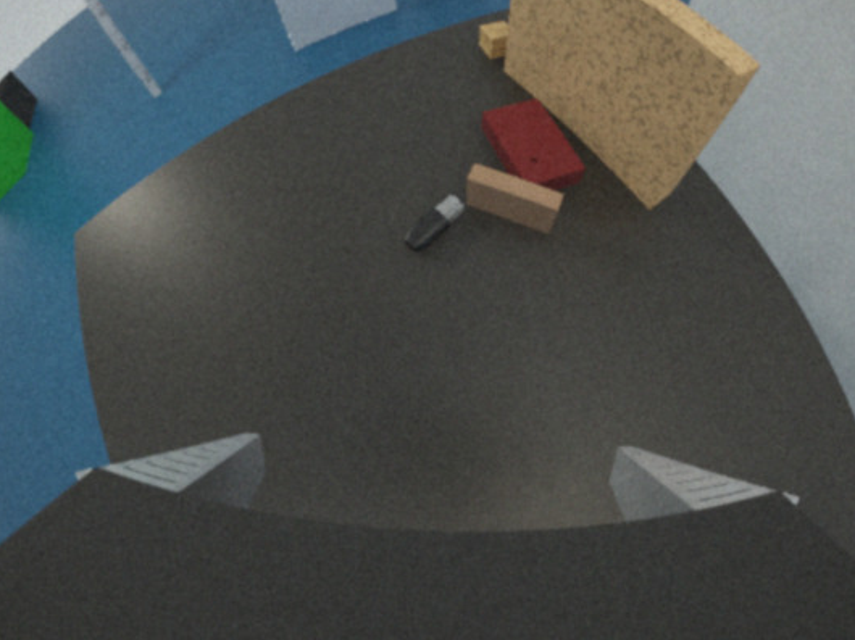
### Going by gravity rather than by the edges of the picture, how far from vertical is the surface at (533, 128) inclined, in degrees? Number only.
90

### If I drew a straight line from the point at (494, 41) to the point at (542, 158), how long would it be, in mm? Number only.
129

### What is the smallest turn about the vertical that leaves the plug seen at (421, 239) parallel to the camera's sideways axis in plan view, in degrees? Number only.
45

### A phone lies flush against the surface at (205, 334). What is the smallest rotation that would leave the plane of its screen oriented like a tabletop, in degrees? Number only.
0

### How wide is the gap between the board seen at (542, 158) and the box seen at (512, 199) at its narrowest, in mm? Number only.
5

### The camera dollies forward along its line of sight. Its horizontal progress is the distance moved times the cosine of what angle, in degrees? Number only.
74

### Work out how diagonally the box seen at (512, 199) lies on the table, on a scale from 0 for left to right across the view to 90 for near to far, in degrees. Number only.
24

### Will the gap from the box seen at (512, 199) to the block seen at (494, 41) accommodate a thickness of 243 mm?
No

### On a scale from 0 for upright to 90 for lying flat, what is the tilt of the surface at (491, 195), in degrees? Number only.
1

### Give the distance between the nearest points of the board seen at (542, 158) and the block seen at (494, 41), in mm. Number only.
73

